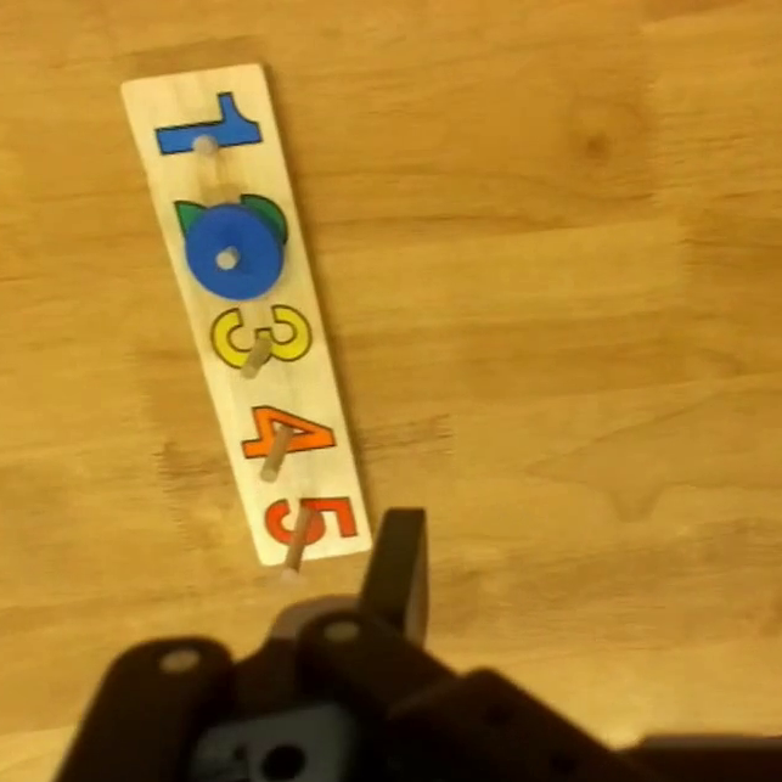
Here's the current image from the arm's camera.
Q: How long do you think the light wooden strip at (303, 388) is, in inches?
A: About 8.6 in, I think.
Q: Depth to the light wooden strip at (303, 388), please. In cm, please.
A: About 39.2 cm.
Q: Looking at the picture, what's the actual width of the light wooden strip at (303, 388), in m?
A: roughly 0.056 m
